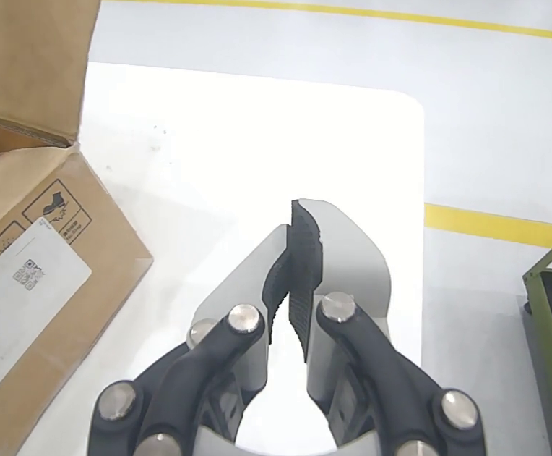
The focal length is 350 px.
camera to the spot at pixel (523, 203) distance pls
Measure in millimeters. roughly 1154 millimeters
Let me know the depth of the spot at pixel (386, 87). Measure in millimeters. roughly 1579 millimeters
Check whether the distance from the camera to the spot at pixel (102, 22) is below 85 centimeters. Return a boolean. false
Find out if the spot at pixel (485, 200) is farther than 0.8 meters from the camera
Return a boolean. true
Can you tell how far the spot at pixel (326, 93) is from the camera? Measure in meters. roughly 0.525 meters
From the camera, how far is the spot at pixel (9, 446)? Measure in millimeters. roughly 275 millimeters
